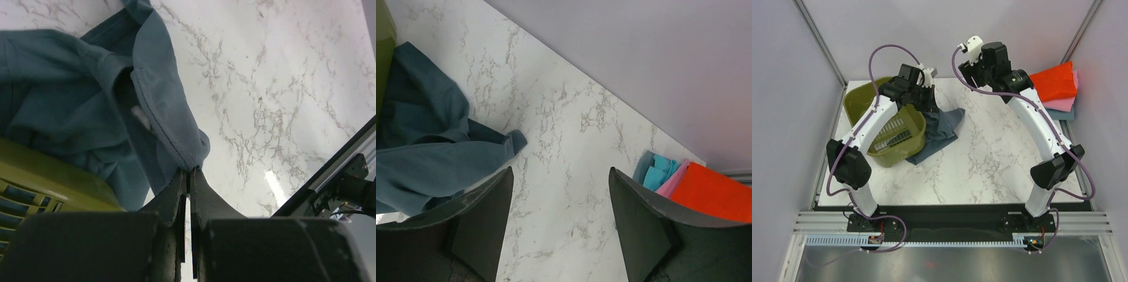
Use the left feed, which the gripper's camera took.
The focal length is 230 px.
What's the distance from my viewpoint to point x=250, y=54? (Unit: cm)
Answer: Depth: 41.2 centimetres.
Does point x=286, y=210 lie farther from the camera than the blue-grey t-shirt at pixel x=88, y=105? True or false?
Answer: true
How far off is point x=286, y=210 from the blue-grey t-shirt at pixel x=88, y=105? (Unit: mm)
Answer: roughly 447 millimetres
